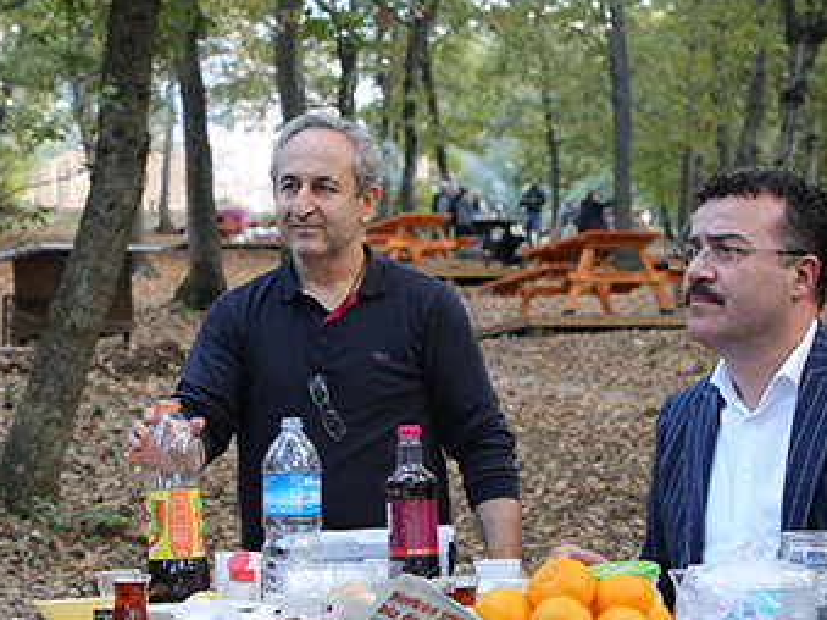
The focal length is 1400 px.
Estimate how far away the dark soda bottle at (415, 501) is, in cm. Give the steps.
Edge pixels: (409, 424), (414, 574)
Real size ~ 33.8 cm
Size in the image = sqrt((414 - 409)**2 + (574 - 424)**2) = 150 px
Depth = focal length * real size / size in the image = 1400 * 33.8 / 150 = 315.5 cm
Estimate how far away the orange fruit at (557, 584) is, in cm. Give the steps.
Edge pixels: (527, 584), (597, 584)
Real size ~ 11.6 cm
Size in the image = 597 - 527 = 70 px
Depth = focal length * real size / size in the image = 1400 * 11.6 / 70 = 232.0 cm
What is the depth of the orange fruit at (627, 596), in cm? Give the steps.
Edge pixels: (595, 600), (660, 603)
Real size ~ 10.7 cm
Size in the image = sqrt((660 - 595)**2 + (603 - 600)**2) = 65 px
Depth = focal length * real size / size in the image = 1400 * 10.7 / 65 = 230.5 cm
